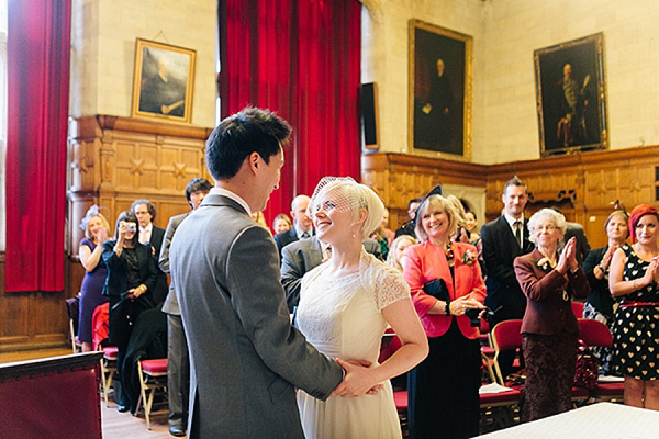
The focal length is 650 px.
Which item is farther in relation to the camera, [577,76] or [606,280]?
[577,76]

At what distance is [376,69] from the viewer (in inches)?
504

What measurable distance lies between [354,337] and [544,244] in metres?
2.46

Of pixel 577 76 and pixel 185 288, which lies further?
pixel 577 76

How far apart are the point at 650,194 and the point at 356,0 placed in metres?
6.62

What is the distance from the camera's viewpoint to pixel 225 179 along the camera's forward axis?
1.97 m

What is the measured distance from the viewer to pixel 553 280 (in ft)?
13.5

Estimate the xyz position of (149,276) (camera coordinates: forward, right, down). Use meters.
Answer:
(5.96, -1.64, 0.52)

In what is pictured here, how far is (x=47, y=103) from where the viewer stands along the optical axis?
8.98m

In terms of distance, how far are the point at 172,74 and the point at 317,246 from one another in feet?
21.0

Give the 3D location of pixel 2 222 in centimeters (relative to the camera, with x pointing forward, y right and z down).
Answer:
(902, -452, 4)

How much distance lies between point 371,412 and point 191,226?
0.97 metres

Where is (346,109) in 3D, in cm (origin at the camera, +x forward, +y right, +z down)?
(1271, 33, -215)

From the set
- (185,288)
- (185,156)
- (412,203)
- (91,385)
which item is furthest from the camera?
(185,156)

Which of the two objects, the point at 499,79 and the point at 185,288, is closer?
the point at 185,288

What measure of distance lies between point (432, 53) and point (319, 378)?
12357 mm

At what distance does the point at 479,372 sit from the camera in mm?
3865

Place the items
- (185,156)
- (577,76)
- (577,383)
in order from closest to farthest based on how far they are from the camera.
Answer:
(577,383), (185,156), (577,76)

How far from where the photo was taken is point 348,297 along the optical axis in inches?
94.2

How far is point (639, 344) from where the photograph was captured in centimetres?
454

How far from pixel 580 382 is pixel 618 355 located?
393 mm

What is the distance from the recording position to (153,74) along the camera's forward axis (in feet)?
32.1

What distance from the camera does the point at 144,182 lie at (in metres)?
9.68
